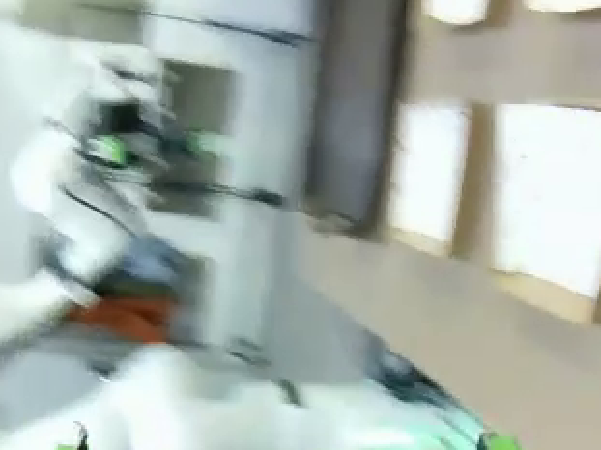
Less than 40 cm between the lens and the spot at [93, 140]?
No
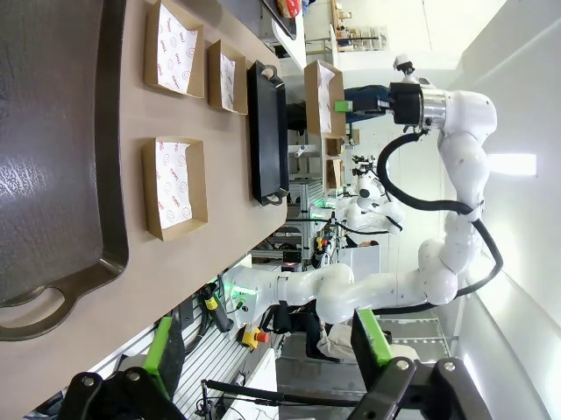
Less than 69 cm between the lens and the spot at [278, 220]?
No
